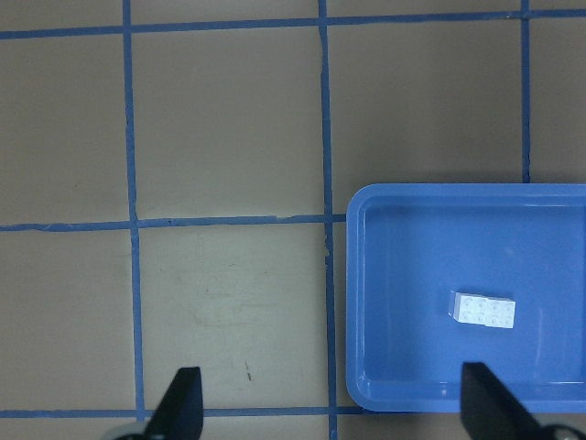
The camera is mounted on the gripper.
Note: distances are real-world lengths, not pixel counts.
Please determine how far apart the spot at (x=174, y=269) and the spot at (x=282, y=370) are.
It comes to 18.4 cm.
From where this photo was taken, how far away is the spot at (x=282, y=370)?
52.8 cm from the camera.
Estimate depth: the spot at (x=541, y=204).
It's about 51.4 cm away.
